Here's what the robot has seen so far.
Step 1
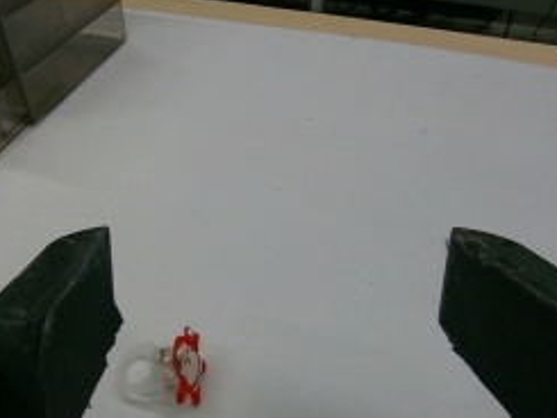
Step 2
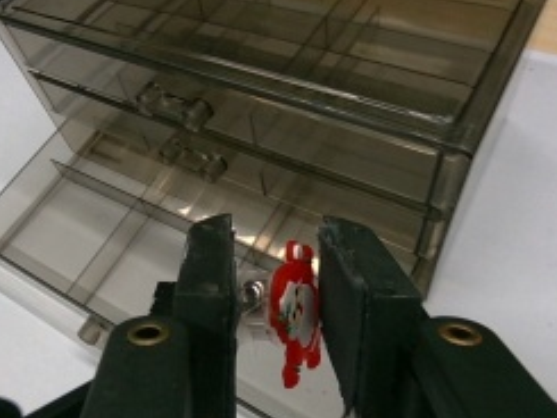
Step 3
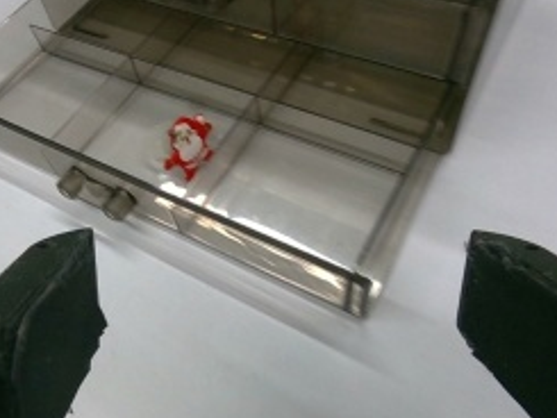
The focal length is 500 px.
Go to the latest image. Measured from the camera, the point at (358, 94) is 9.4 inches away.
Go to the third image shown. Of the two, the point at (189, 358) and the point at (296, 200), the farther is the point at (296, 200).
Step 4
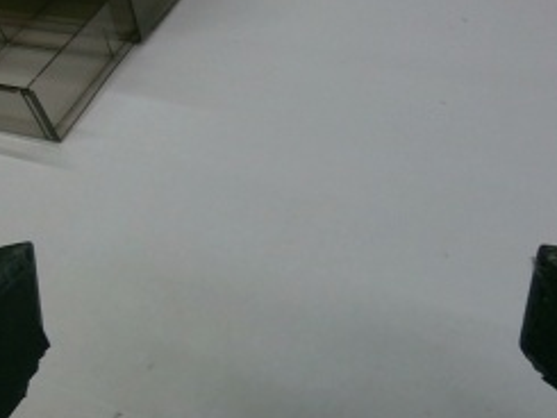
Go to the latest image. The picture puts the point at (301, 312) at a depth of 6.6 inches.
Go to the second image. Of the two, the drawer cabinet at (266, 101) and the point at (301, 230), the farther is the point at (301, 230).
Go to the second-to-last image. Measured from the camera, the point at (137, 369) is 6.6 inches away.
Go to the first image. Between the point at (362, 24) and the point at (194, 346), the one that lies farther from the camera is the point at (362, 24).
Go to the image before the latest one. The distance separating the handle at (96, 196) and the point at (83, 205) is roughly 0.6 inches.
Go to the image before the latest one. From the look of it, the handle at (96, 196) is 7.9 inches from the camera.
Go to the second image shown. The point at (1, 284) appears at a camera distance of 10.4 inches.
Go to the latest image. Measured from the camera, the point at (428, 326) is 6.4 inches away.
